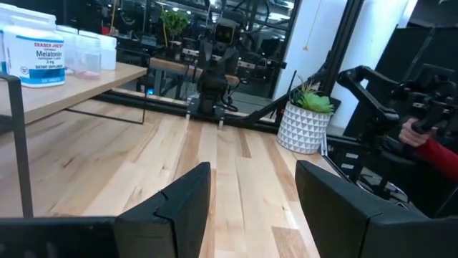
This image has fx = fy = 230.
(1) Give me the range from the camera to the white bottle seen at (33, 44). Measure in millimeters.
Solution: About 254 mm.
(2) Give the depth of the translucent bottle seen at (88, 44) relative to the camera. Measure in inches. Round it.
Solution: About 14 in.
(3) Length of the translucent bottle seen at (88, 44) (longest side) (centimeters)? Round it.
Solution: About 6 cm.
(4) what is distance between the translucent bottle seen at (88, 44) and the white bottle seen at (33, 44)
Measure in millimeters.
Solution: About 96 mm.
